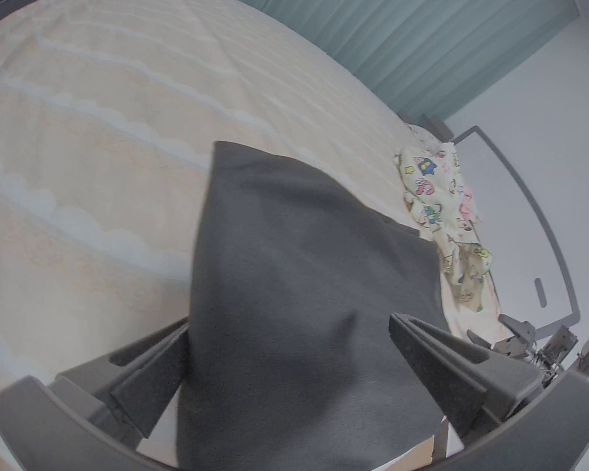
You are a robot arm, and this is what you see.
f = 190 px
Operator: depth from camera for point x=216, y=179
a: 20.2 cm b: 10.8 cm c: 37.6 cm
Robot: b
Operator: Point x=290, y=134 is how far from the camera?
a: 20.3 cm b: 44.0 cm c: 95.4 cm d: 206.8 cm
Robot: a
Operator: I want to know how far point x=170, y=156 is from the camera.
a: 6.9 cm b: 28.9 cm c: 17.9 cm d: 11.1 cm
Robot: d
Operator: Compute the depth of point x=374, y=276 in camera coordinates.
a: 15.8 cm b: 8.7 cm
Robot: a
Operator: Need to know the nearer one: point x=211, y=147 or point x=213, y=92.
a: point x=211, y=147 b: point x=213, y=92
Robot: a
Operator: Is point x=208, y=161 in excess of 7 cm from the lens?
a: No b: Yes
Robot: b
